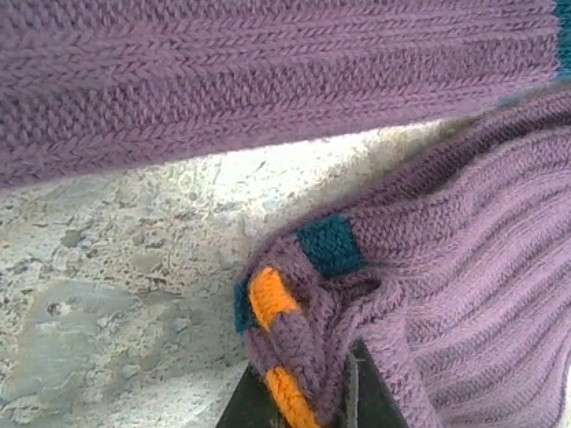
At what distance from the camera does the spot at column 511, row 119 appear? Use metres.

0.105 m

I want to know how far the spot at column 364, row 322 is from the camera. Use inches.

3.6 in

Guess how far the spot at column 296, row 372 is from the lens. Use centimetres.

8.2 cm

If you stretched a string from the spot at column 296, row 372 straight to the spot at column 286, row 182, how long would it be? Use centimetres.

3.1 cm

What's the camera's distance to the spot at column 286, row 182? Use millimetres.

93 mm

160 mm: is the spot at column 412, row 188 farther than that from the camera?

No

